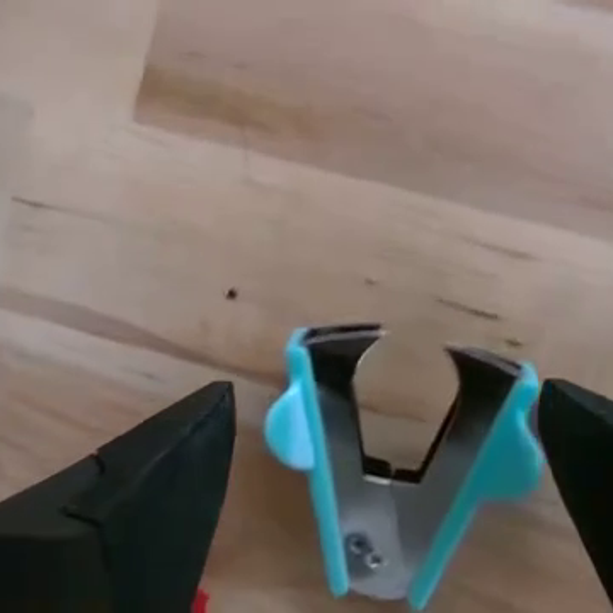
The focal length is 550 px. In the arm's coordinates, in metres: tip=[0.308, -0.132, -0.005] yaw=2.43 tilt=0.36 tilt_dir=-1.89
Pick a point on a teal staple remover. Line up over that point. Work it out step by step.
Teal staple remover: pixel (392, 511)
Going straight down, the gripper lands at: (397, 395)
Gap right in the image ≈ 0.000 m
Gap up in the image ≈ -0.018 m
Image right, in the arm's axes = (cos(yaw), sin(yaw)) = (cos(2.43), sin(2.43)) = (-0.757, 0.653)
Image up, in the arm's axes = (-sin(yaw), cos(yaw)) = (-0.653, -0.757)
Move = gap right × image right + gap up × image up = 0.000 × (-0.757, 0.653) + (-0.018) × (-0.653, -0.757) = (0.012, 0.014) m
New position = tip + move = (0.308, -0.132) + (0.012, 0.014) = (0.320, -0.118) m
Length of the move = √(0.012² + 0.014²) = 0.018 m
Lined up before the move (within 0.02 m)? 0.018 < 0.02, so yes
